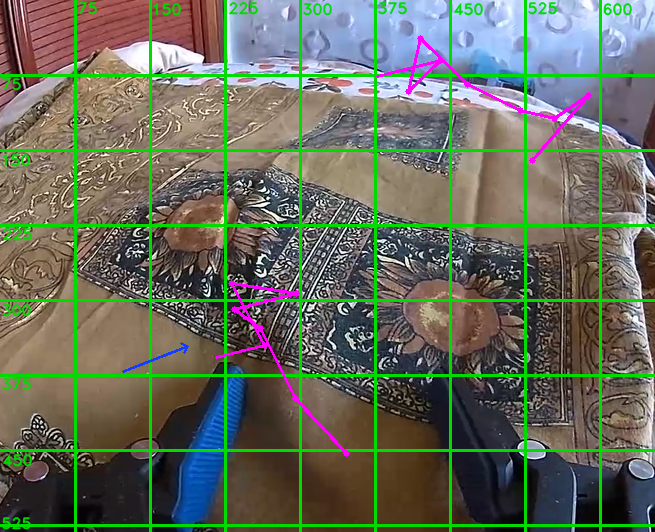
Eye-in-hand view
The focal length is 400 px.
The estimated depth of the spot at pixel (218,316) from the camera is 0.131m.
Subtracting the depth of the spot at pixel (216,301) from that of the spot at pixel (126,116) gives 0.160m.
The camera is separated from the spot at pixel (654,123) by 1.325m.
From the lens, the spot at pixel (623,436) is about 0.086m away.
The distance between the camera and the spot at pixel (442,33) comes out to 1.610m.
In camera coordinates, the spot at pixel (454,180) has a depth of 0.189m.
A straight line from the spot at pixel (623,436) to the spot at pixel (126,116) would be 0.380m long.
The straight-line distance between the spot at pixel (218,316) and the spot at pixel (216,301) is 0.007m.
